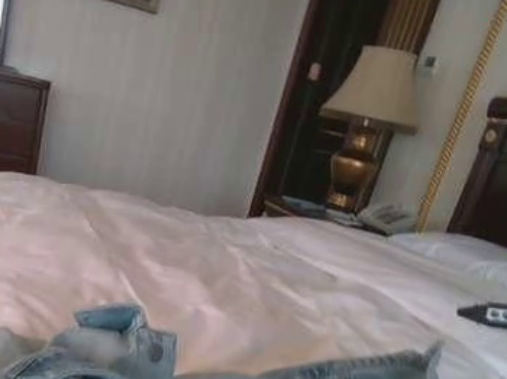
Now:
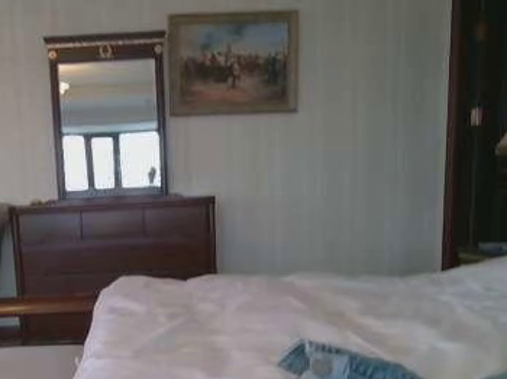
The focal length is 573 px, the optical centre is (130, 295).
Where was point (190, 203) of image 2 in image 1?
[23, 82]
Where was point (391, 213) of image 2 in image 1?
[220, 145]
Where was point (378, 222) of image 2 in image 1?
[206, 150]
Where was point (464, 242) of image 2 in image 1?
[273, 191]
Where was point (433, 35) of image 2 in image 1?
out of view
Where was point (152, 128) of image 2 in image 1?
out of view
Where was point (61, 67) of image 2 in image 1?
out of view
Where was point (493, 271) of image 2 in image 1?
[283, 230]
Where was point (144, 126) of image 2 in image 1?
out of view
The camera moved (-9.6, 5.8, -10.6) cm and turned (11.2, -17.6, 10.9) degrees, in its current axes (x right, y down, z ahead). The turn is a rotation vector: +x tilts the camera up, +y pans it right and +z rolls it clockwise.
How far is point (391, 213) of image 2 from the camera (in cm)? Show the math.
Same point in image 1: (220, 145)
Lens distortion: small
Without the rotation = (220, 145) rotated by (-11.2, 17.6, -10.9) degrees = (386, 220)
Shift in y = 220 - 213 = 7 px, too small to triangulate
Depth ≈ 369.9 cm
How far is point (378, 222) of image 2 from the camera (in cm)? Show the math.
Same point in image 1: (206, 150)
Lens distortion: small
Without the rotation = (206, 150) rotated by (-11.2, 17.6, -10.9) degrees = (372, 228)
Shift in x = 372 - 378 = -6 px, too small to triangulate
Depth ≈ 370.8 cm
